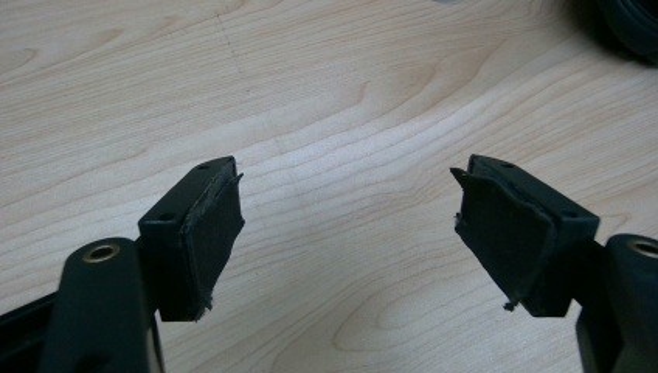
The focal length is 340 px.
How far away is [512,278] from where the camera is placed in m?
0.085

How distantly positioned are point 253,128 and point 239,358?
0.118 meters

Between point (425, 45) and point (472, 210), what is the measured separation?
0.163 meters

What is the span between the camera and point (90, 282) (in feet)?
0.204

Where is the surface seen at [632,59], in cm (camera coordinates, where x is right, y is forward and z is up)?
(21.2, 23.4, 8.9)

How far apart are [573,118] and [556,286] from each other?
18.0 centimetres

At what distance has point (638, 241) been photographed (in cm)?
7.0

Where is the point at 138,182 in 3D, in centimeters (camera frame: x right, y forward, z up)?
(-10.0, 17.6, 0.2)

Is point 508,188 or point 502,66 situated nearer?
point 508,188

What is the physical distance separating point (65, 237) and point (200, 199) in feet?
0.420

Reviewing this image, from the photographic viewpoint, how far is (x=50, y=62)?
20.3cm

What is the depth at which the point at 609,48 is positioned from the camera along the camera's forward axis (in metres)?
0.237

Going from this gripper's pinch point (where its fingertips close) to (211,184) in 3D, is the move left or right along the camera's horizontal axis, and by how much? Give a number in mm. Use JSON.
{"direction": "left", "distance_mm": 36}

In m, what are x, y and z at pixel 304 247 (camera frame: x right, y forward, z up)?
(-0.012, 0.168, -0.030)

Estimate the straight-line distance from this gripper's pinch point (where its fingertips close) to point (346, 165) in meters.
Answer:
0.080

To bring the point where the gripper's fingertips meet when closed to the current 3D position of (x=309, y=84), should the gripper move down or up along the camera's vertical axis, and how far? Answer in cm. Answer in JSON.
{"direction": "up", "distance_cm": 5.8}

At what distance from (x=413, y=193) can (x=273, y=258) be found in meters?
0.081

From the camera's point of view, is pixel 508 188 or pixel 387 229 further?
pixel 387 229

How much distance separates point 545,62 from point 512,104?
4.8cm

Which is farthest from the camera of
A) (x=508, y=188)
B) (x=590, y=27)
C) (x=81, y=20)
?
(x=590, y=27)

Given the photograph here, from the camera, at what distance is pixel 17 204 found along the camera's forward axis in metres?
0.168

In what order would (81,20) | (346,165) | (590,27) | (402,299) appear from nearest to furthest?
(402,299) → (346,165) → (81,20) → (590,27)

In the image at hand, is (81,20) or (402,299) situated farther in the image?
(81,20)

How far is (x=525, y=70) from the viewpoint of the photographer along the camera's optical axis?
223 millimetres

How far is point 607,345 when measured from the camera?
0.208 feet

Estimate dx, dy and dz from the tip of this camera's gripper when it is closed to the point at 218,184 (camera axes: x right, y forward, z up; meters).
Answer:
(-0.035, -0.015, -0.004)

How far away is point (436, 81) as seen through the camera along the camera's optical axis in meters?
0.215
